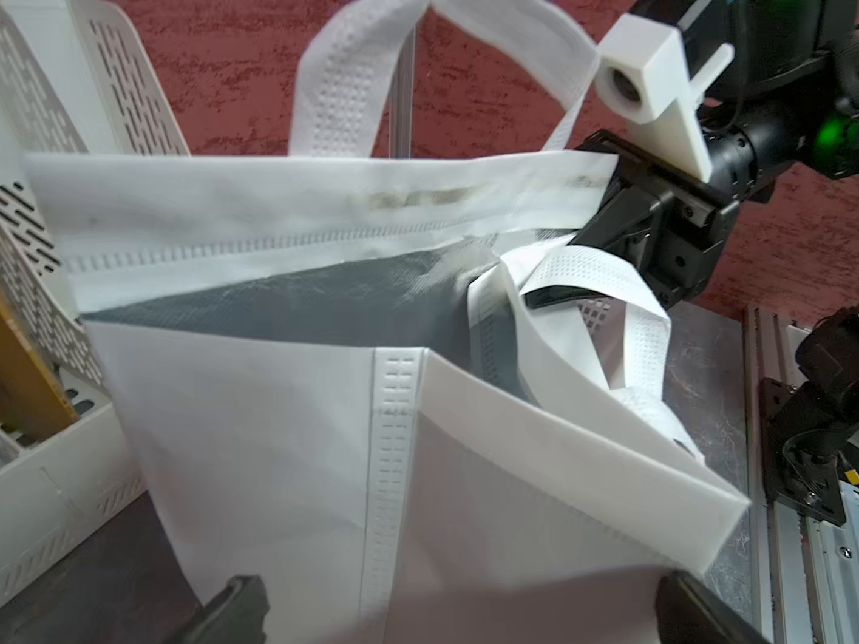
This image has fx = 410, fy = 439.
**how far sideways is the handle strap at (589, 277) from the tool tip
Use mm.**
65 millimeters right

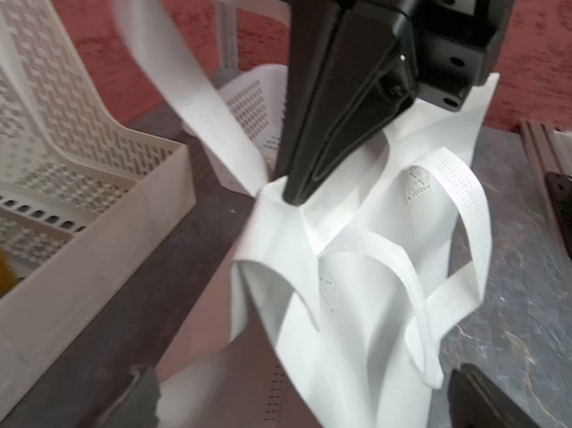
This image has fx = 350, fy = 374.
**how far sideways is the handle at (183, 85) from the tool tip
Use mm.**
44 millimeters left

